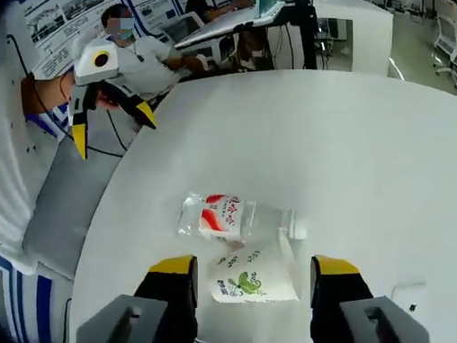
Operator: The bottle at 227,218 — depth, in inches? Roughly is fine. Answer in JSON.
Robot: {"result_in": 8}
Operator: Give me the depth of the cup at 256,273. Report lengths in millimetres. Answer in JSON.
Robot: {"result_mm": 147}
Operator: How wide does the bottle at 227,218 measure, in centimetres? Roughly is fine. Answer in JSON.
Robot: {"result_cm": 4}
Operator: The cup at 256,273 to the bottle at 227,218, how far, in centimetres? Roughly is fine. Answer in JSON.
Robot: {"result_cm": 7}
